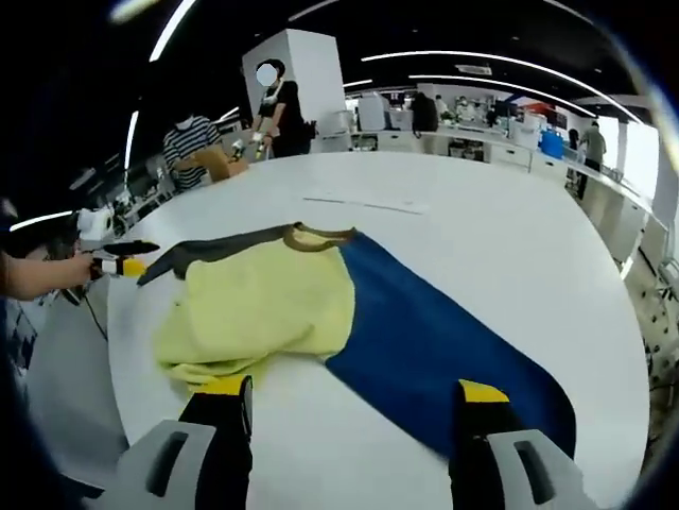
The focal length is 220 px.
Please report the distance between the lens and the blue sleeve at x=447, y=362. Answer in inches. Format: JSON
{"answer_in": 6.5}
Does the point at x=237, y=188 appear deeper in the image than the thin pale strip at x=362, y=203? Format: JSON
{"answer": true}
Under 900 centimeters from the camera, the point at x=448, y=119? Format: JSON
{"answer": true}
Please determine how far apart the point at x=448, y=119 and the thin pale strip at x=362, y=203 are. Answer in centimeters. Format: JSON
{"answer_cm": 522.0}
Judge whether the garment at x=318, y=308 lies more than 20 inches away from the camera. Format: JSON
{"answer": false}
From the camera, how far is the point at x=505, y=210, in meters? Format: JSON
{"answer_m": 0.369}
